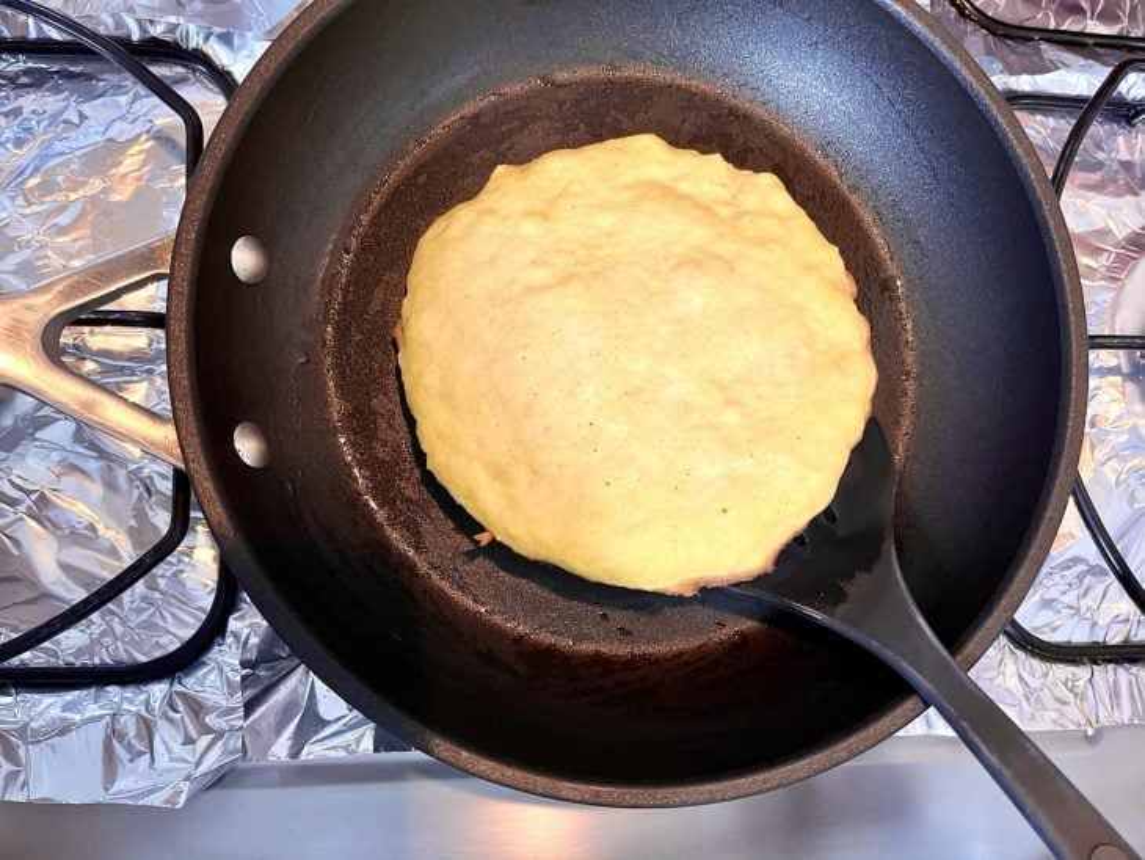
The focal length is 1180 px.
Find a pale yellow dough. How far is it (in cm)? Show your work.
Position in the image: (636, 361)
Edges: (419, 253), (843, 465)
Apparent size = sqrt((843 - 419)**2 + (465 - 253)**2) = 474 px
Real size ~ 14.0 cm
Depth = focal length * real size / apparent size = 1180 * 14.0 / 474 = 34.9 cm
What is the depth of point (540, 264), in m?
0.355
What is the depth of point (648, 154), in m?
0.373
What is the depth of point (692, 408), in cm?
34.6
